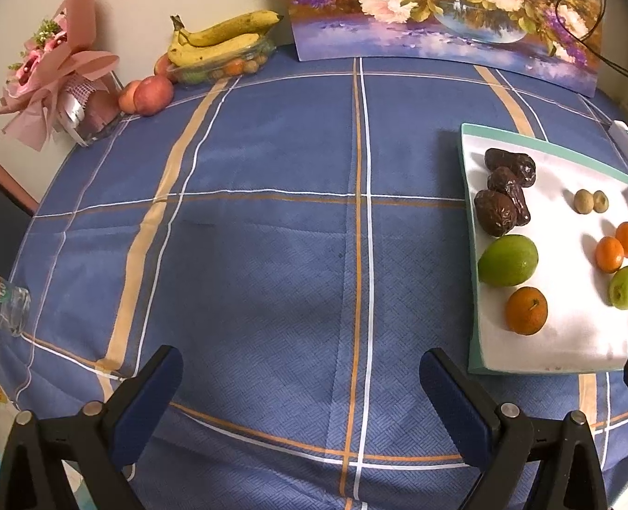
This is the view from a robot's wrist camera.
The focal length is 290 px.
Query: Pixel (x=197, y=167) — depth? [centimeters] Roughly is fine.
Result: Around 30 cm.
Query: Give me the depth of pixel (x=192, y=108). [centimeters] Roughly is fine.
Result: Around 37 cm.
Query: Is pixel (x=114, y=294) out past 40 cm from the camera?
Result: no
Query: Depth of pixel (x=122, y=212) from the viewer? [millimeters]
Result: 297 mm, roughly.
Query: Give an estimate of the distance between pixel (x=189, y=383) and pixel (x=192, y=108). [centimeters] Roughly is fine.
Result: Looks like 39 cm.
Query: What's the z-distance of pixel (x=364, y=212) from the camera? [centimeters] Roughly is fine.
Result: Pixel (x=364, y=212) sits about 24 cm away.
